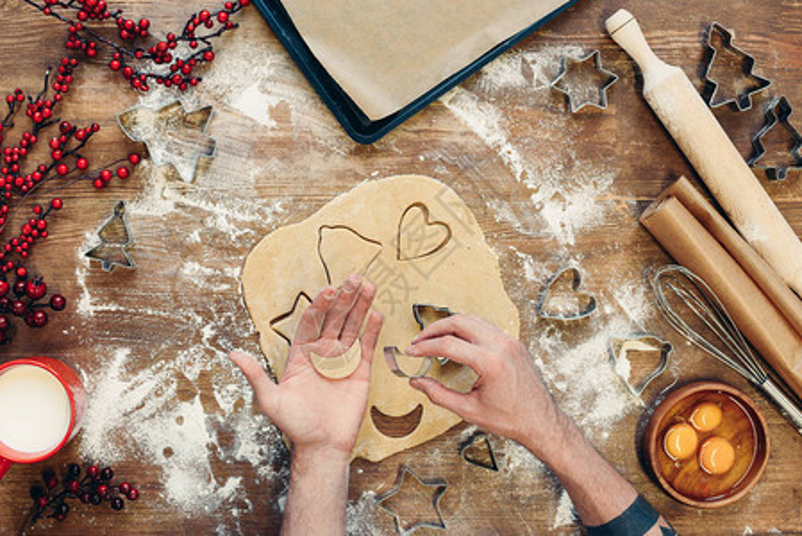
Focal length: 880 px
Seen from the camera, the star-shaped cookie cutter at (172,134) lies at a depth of 91 cm.
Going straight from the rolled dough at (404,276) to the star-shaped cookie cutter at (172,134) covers 28 cm.
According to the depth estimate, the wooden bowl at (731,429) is 91 cm from the camera.
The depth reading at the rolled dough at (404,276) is 91 cm.
